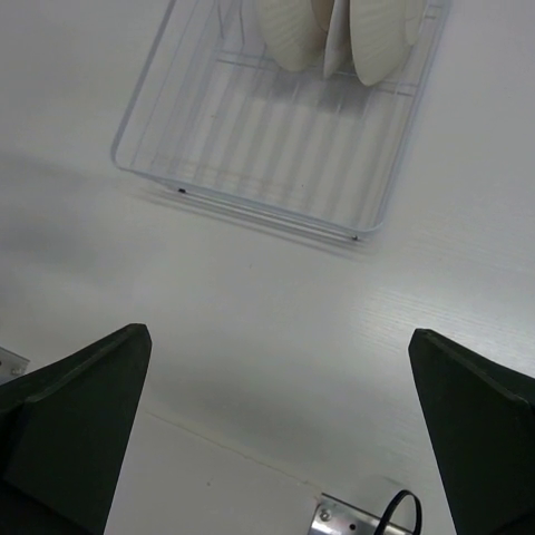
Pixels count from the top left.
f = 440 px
[INFO] TCP to the white plate located at (x=294, y=25) along tool axis: 0.386m.
[INFO] the dish rack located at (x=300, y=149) L/R of the jaws: Right.
[INFO] the dish rack distance from lens: 0.550m.
[INFO] hand lateral shift for the white plate located at (x=294, y=25): Right 0.017m.
